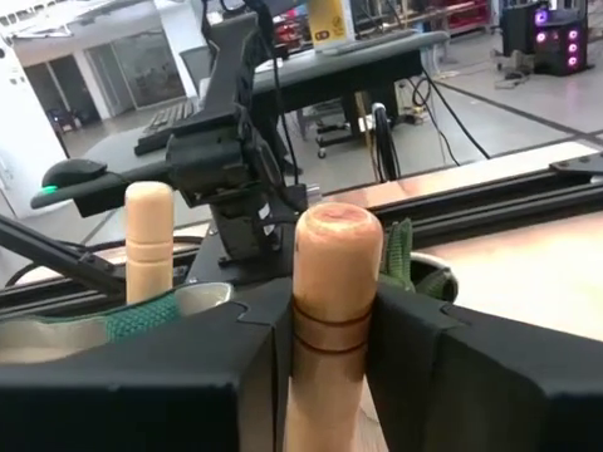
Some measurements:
A string stretched from pixel (49, 83) to pixel (156, 84) would measure 112 cm.
The estimated depth of pixel (78, 126) from the camera is 449 cm.
Pixel (230, 175) is at a depth of 36 cm.
The 3D distance between pixel (78, 126) and pixel (307, 320) comes to 521 cm.
The distance between the lens and pixel (49, 83) is 430 cm.
A string stretched from pixel (79, 32) to pixel (230, 175) would measure 495 cm.
